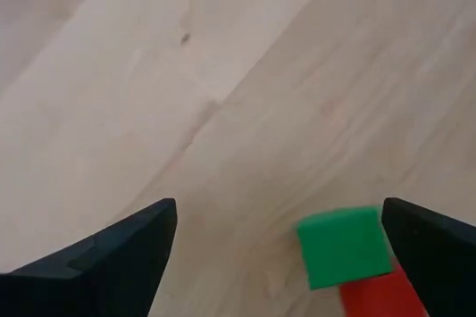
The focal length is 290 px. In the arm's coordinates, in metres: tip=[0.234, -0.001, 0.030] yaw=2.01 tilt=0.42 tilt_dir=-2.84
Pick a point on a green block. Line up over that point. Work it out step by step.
Green block: at (345, 247)
Where the gripper would land: (265, 205)
Gap right in the picture ≈ 0.031 m
Gap up in the picture ≈ -0.016 m
Picture right, in the arm's axes = (cos(yaw), sin(yaw)) = (cos(2.01), sin(2.01)) = (-0.425, 0.905)
Picture up, in the arm's axes = (-sin(yaw), cos(yaw)) = (-0.905, -0.425)
Move = gap right * picture right + gap up * picture up = 0.031 * (-0.425, 0.905) + (-0.016) * (-0.905, -0.425) = (0.001, 0.035) m
Goal = tip + move = (0.234, -0.001) + (0.001, 0.035) = (0.235, 0.034) m
Length of the move = sqrt(0.001^2 + 0.035^2) = 0.035 m
Already lined up (within 0.02 m)? 0.035 >= 0.02, so no
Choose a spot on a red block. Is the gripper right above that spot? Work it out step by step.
Red block: at (382, 299)
Where the gripper would land: (265, 205)
Gap right in the picture ≈ 0.050 m
Gap up in the picture ≈ -0.041 m
Picture right, in the arm's axes = (cos(yaw), sin(yaw)) = (cos(2.01), sin(2.01)) = (-0.425, 0.905)
Picture up, in the arm's axes = (-sin(yaw), cos(yaw)) = (-0.905, -0.425)
Move = gap right * picture right + gap up * picture up = 0.050 * (-0.425, 0.905) + (-0.041) * (-0.905, -0.425) = (0.016, 0.063) m
Goal = tip + move = (0.234, -0.001) + (0.016, 0.063) = (0.250, 0.062) m
Length of the move = sqrt(0.016^2 + 0.063^2) = 0.065 m
Lined up (within 0.02 m)? 0.065 >= 0.02, so no
